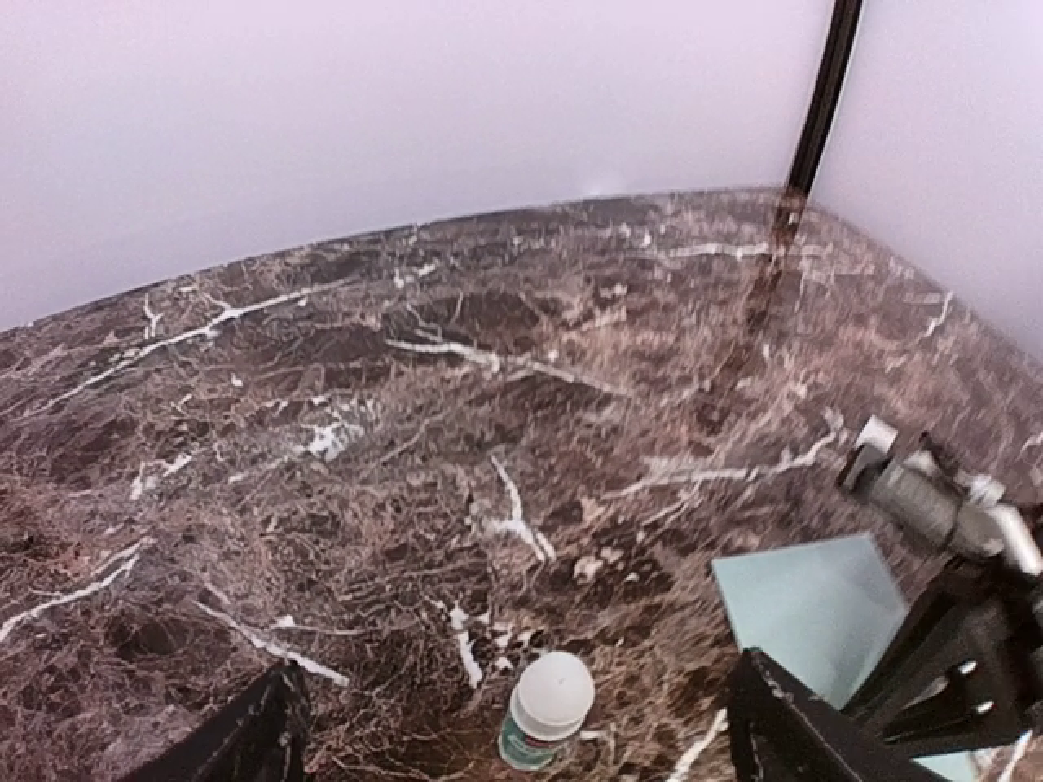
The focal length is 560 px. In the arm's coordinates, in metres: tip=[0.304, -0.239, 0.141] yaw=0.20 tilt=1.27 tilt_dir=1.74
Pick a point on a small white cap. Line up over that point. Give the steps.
Small white cap: pixel (551, 699)
Where the gripper would land: below the picture
Error right in the picture ≈ 0.013 m
Error up in the picture ≈ 0.014 m
Picture right, in the arm's axes = (cos(yaw), sin(yaw)) = (cos(0.20), sin(0.20)) = (0.980, 0.199)
Picture up, in the arm's axes = (-sin(yaw), cos(yaw)) = (-0.199, 0.980)
Move = error right · picture right + error up · picture up = 0.013 · (0.980, 0.199) + 0.014 · (-0.199, 0.980) = (0.010, 0.016) m
Target = tip + move = (0.304, -0.239) + (0.010, 0.016) = (0.314, -0.223) m
Length of the move = √(0.010² + 0.016²) = 0.019 m
Already lined up (within 0.02 m)? 0.019 < 0.02, so yes
